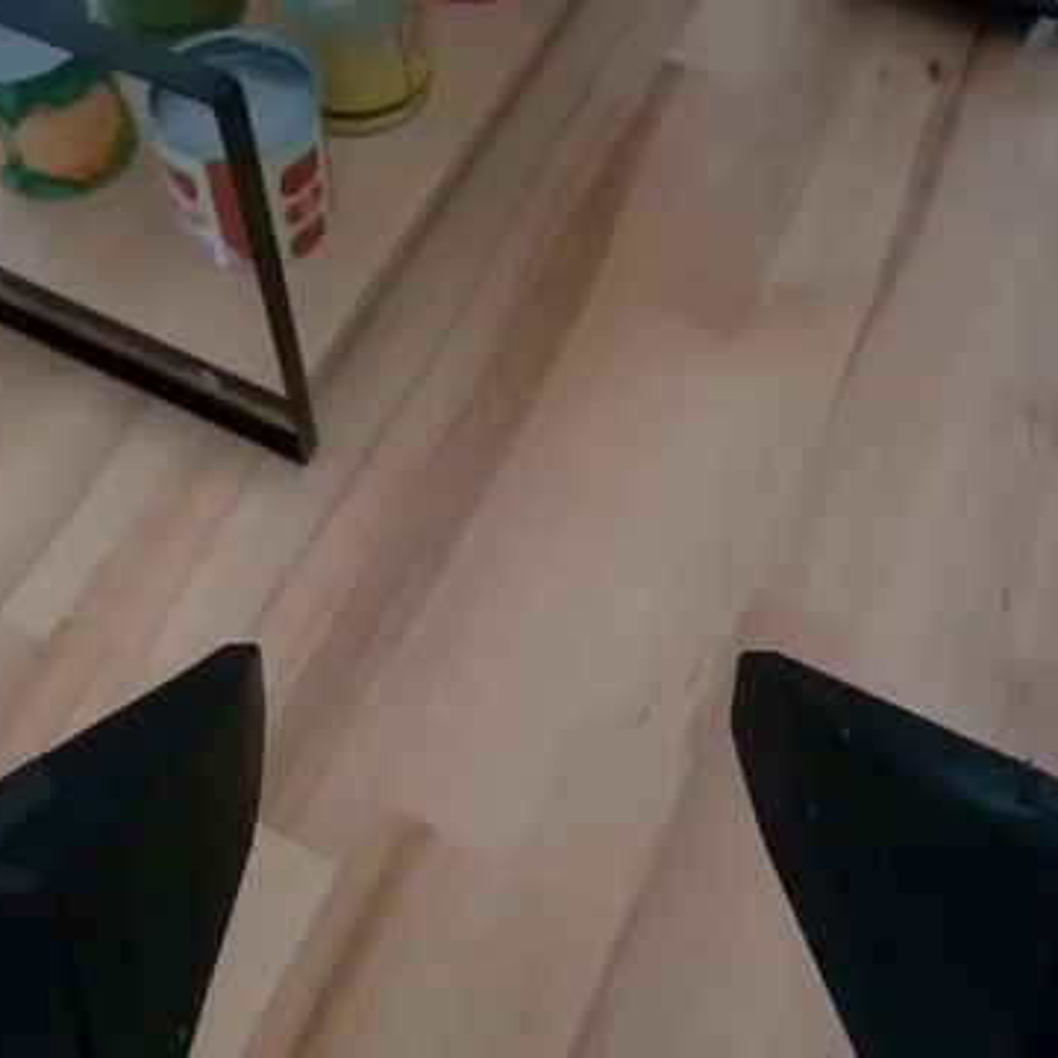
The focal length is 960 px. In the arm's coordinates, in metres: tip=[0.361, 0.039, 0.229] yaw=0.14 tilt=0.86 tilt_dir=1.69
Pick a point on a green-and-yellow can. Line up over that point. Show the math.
Green-and-yellow can: pixel (362, 54)
Where the gripper would land: (451, 943)
Gap right in the image ~ -0.035 m
Gap up in the image ~ 0.310 m
Image right, in the arm's axes = (cos(yaw), sin(yaw)) = (cos(0.14), sin(0.14)) = (0.990, 0.140)
Image up, in the arm's axes = (-sin(yaw), cos(yaw)) = (-0.140, 0.990)
Move = gap right * image right + gap up * image up = -0.035 * (0.990, 0.140) + 0.310 * (-0.140, 0.990) = (-0.078, 0.302) m
Goal = tip + move = (0.361, 0.039) + (-0.078, 0.302) = (0.283, 0.341) m
Distance to move = sqrt((-0.078)**2 + 0.302**2) = 0.312 m
Lined up before moving (within 0.02 m)? 0.312 >= 0.02, so no
